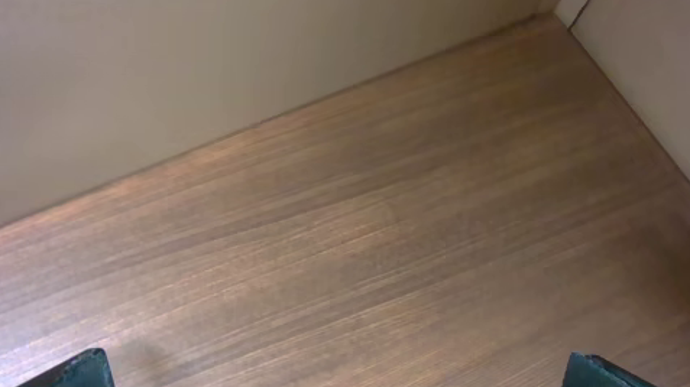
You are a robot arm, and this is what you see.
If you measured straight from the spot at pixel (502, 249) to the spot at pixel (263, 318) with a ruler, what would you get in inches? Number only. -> 10.2
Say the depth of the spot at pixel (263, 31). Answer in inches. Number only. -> 16.9
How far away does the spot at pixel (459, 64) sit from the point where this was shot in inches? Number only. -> 23.1
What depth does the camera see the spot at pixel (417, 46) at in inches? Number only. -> 21.9
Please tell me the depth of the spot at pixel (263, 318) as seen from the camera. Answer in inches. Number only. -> 18.5
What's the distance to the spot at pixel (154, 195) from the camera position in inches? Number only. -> 20.7
